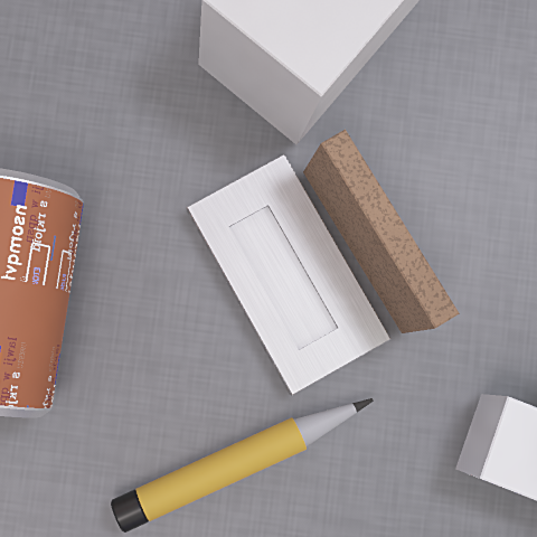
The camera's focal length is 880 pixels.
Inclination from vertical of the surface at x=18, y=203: 70 deg
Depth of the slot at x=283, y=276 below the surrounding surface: 0.003 m
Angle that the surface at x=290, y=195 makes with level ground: 0 deg
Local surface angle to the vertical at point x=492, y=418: 0 deg
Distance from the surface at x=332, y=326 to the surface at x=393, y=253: 0.066 m
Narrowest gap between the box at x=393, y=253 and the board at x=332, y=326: 0.006 m
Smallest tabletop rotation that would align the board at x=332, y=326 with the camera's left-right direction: 60 deg
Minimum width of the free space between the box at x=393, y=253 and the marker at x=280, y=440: 0.038 m
